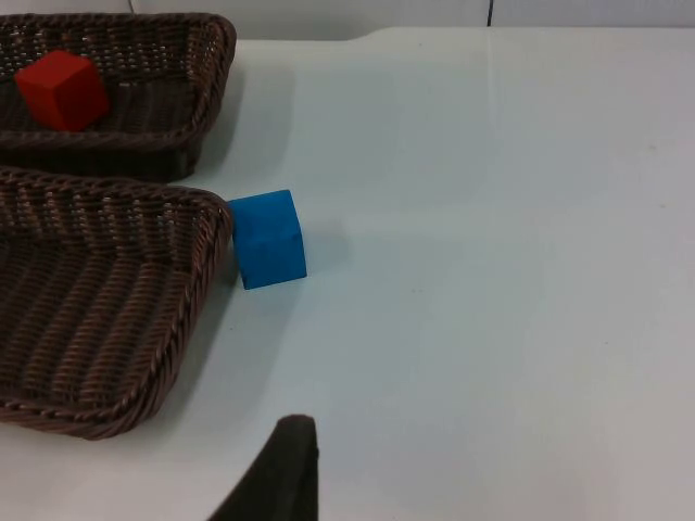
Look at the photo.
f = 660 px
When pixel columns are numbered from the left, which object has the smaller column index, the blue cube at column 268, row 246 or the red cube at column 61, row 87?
the red cube
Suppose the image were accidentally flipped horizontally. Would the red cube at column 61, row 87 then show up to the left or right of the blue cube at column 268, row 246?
right
